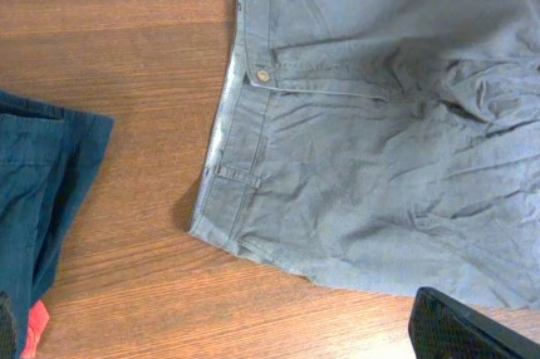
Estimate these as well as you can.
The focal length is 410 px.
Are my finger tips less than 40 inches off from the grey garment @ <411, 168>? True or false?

True

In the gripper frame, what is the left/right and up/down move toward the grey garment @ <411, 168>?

8.8 inches right; 5.2 inches down

